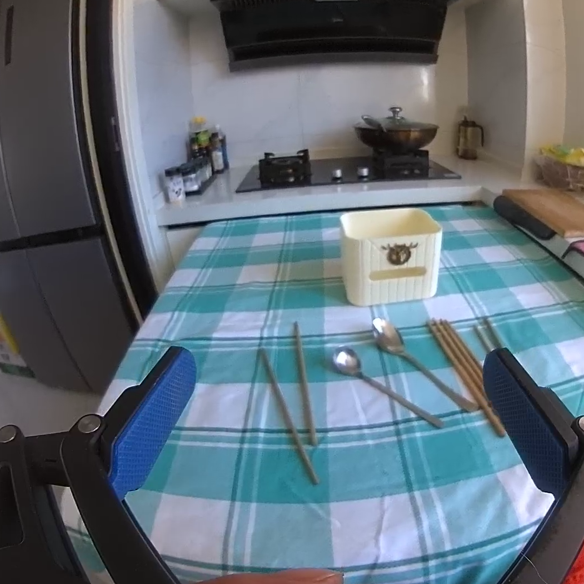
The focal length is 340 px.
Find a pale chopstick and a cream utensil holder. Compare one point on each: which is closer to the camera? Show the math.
Pale chopstick: at (261, 352), depth ≈ 47.7 cm
Cream utensil holder: at (390, 249), depth ≈ 52.8 cm
Comparison: 47.7 < 52.8
Answer: pale chopstick
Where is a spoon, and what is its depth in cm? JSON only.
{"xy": [388, 337], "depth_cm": 47.1}
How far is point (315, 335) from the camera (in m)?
0.51
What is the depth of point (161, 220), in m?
0.95
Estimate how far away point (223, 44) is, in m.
1.23
